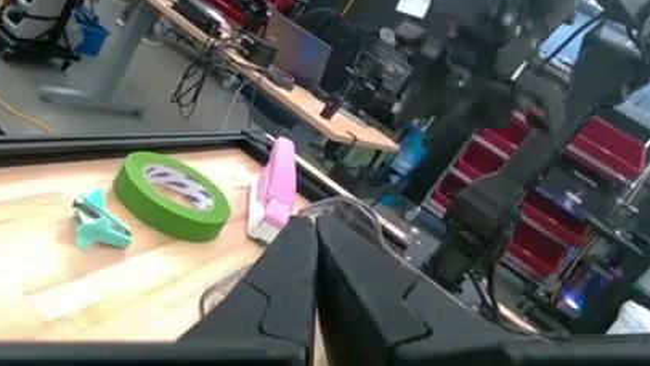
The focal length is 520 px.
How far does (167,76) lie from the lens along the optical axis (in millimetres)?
3971

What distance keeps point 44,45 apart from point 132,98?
597mm

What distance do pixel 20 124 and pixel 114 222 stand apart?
2.198 meters

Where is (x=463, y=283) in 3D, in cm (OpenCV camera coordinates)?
(19.7, 14.4, 78.6)

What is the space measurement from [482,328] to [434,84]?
1.543ft

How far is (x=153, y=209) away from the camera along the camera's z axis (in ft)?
1.544

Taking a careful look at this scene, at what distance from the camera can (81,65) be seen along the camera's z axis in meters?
3.234

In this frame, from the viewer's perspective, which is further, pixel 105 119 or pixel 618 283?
pixel 618 283

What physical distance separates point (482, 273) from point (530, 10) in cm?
42.2

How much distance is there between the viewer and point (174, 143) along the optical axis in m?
0.652

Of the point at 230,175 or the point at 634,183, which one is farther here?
the point at 634,183

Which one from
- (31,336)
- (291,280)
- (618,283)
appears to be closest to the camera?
(291,280)

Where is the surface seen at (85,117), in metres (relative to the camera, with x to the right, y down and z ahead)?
(-1.289, -0.349, 2.669)

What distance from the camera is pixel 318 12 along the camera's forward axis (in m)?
3.281

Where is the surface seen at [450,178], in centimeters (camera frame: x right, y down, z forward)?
(105.8, -4.2, 458.7)

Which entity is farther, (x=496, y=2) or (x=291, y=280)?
(x=496, y=2)

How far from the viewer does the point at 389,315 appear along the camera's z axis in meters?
0.067

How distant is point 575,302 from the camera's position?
3.916 metres

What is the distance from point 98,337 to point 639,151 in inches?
185.44

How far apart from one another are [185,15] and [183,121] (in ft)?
4.179

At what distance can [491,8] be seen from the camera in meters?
0.441

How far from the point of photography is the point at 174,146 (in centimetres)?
65.4

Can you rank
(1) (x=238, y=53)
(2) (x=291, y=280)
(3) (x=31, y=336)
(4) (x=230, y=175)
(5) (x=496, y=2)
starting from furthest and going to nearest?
(1) (x=238, y=53) → (4) (x=230, y=175) → (5) (x=496, y=2) → (3) (x=31, y=336) → (2) (x=291, y=280)
